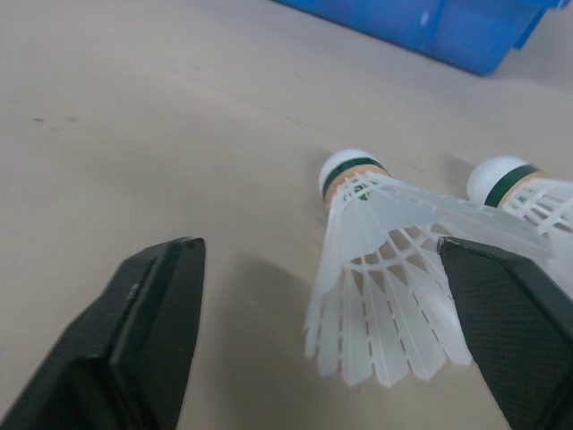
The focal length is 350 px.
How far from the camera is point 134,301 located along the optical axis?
6.2cm

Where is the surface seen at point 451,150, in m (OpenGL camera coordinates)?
(0.086, 0.034, -0.183)

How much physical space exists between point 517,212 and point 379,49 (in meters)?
0.169

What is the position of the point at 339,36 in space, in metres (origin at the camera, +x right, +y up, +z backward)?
(0.039, 0.133, -0.261)

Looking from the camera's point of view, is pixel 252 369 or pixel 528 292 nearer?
pixel 528 292

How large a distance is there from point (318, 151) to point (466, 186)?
7.1 cm

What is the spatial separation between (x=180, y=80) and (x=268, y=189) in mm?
93

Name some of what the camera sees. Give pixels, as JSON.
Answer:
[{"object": "table", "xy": [135, 107]}]

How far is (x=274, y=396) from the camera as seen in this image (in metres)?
0.091

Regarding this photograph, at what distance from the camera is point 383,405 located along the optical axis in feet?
0.310

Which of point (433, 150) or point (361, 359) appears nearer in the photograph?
point (361, 359)

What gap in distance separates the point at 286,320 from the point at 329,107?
0.419 ft

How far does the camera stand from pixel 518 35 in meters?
0.217

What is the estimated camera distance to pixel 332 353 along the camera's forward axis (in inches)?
4.12

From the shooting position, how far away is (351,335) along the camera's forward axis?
10.7 cm

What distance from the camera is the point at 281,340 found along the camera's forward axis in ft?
0.339

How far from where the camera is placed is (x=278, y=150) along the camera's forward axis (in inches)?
6.39
